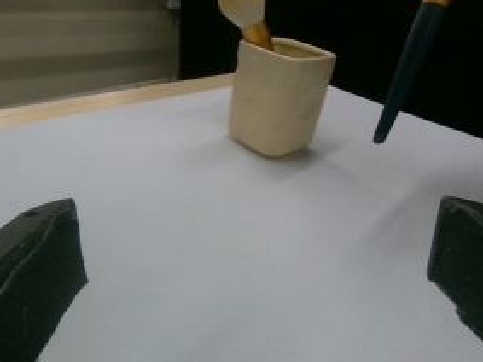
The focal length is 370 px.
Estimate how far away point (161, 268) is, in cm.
25.0
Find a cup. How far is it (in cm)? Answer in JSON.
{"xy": [282, 77], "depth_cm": 35.1}
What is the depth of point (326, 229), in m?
0.311
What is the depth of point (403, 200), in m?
0.368
